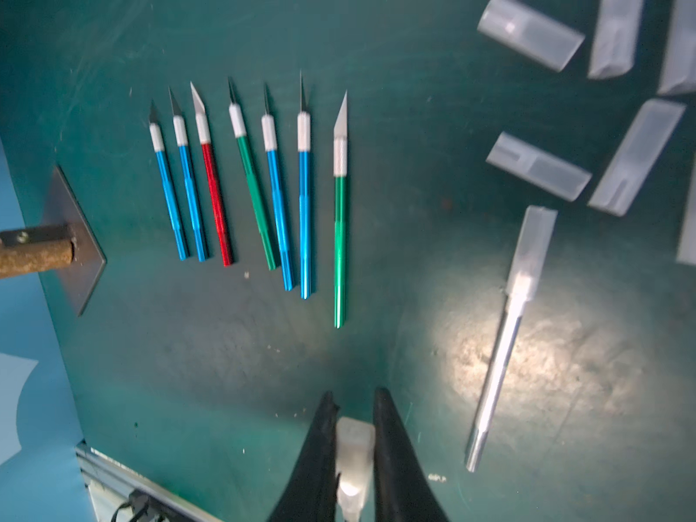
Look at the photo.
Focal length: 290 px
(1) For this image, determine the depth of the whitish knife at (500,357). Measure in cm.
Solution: 15.8 cm
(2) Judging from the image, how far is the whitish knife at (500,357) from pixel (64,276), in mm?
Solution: 542 mm
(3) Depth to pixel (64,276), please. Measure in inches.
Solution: 16.2 in
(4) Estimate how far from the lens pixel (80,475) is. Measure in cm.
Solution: 53.6 cm
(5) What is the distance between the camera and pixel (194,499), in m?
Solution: 0.351 m
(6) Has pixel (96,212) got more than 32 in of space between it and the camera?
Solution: no
